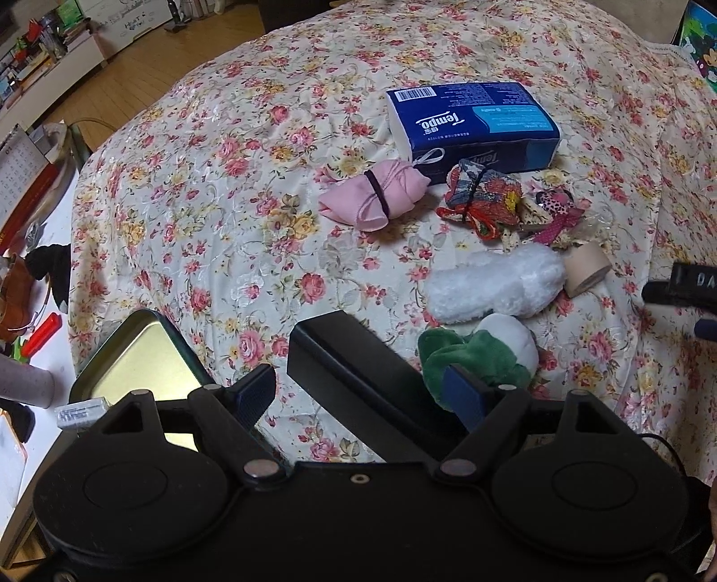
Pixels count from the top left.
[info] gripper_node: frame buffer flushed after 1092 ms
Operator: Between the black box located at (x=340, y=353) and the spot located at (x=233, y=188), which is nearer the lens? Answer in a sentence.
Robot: The black box is in front.
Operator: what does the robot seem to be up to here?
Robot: it looks like it's set up to pick up or sort the small items laid out on the flowery cloth.
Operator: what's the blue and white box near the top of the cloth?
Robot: it's a pack of tempo tissues.
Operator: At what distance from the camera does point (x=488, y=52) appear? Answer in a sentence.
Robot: The depth is 399 millimetres.
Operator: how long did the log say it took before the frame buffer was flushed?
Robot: it was flushed after 1092 ms.
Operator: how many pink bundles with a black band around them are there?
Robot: there's one.
